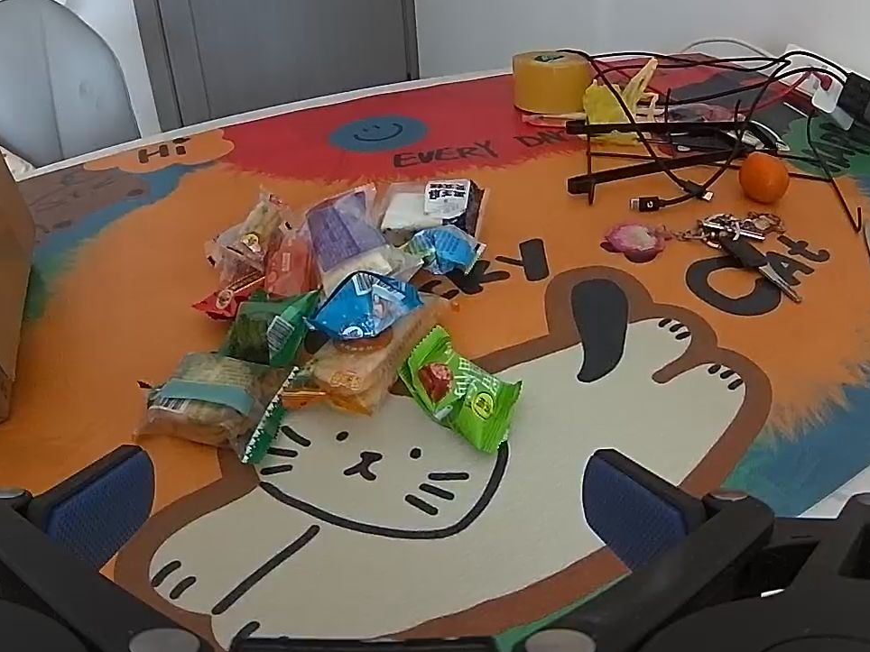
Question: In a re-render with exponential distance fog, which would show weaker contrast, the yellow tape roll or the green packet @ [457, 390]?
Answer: the yellow tape roll

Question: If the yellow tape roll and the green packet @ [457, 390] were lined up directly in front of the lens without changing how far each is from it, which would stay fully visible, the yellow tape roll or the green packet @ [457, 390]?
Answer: the green packet

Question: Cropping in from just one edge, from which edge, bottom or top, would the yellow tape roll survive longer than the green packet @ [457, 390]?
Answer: bottom

